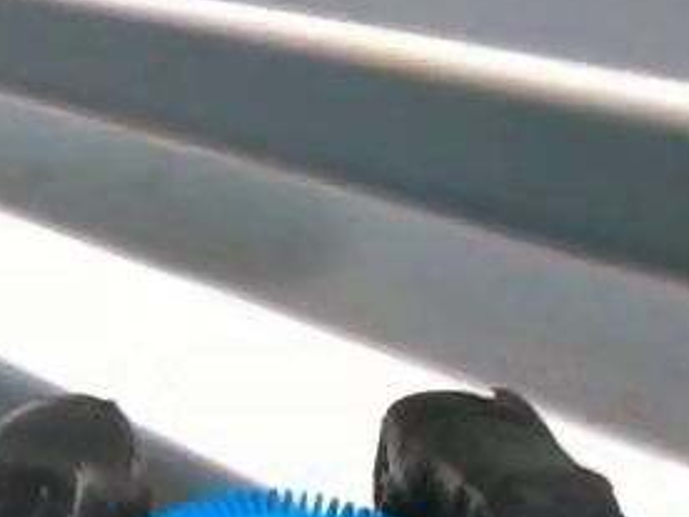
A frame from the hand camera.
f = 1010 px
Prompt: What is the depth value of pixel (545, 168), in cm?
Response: 10.4 cm.

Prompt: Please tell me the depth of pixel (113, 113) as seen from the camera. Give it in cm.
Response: 14.0 cm.

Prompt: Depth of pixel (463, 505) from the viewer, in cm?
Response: 7.7 cm.

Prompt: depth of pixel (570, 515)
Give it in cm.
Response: 7.1 cm.

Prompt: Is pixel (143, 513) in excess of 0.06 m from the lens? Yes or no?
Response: Yes.

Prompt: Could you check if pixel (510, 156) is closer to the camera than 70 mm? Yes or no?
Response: No.

